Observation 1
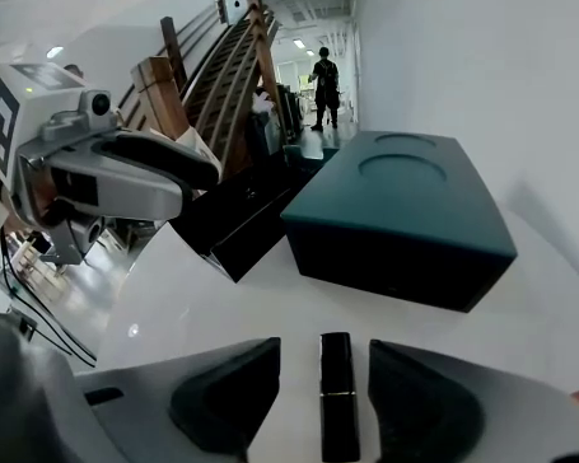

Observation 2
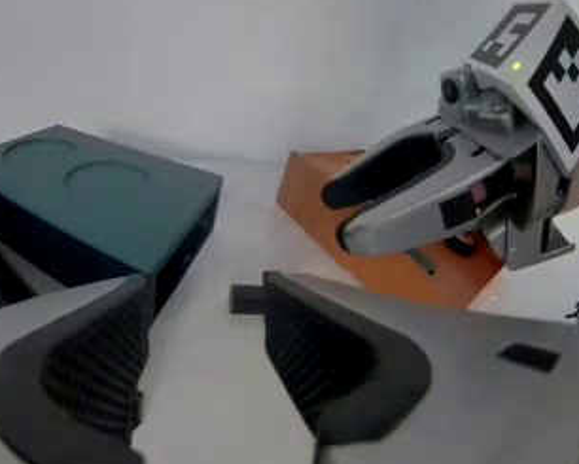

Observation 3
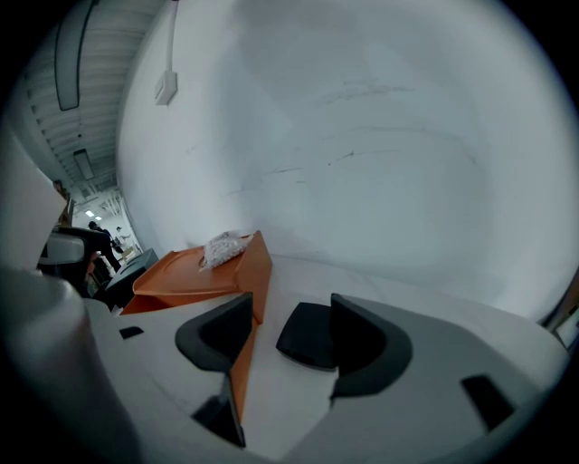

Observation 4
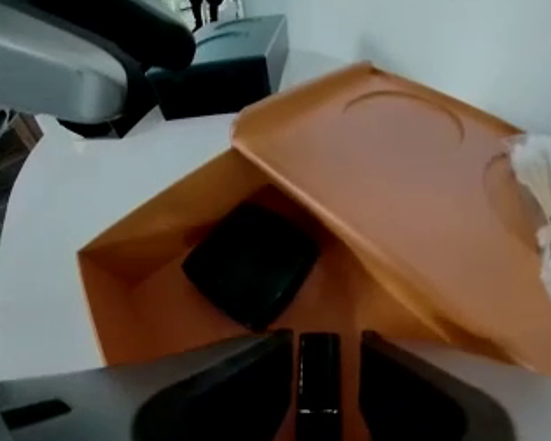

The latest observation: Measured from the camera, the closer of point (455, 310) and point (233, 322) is point (455, 310).
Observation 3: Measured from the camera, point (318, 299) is one hundred seventy-nine millimetres away.
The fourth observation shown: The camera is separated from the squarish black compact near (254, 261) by one hundred fifty-eight millimetres.
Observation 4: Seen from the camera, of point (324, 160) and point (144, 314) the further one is point (144, 314).
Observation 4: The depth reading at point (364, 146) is one hundred forty-three millimetres.
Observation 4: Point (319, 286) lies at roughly one hundred sixty millimetres from the camera.
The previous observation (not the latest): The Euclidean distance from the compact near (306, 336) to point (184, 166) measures five hundred one millimetres.
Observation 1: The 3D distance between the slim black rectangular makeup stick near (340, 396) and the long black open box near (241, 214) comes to two hundred seventy-two millimetres.
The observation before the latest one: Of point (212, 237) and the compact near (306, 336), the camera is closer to the compact near (306, 336).
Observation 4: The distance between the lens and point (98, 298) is one hundred thirty-six millimetres.
